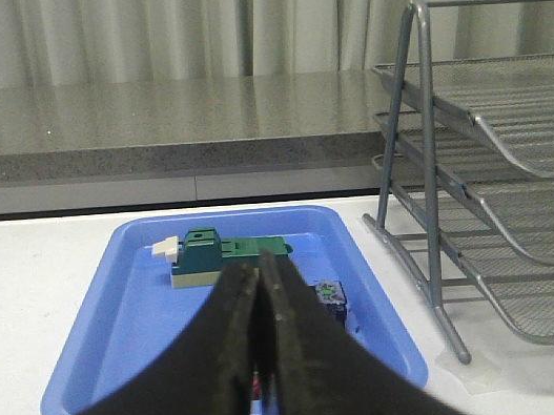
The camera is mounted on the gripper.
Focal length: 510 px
[request] whats closer to the camera the spot at pixel (86, 13) or the blue tray at pixel (93, 343)
A) the blue tray at pixel (93, 343) B) the spot at pixel (86, 13)
[reply] A
[request] Which one is more in the foreground, the spot at pixel (463, 324) or the spot at pixel (351, 52)?
A) the spot at pixel (351, 52) B) the spot at pixel (463, 324)
[reply] B
[request] Work out how far the spot at pixel (463, 324) is from the blue tray at pixel (93, 343).
A) 47.3 inches B) 12.3 inches C) 24.2 inches D) 92.5 inches
[reply] B
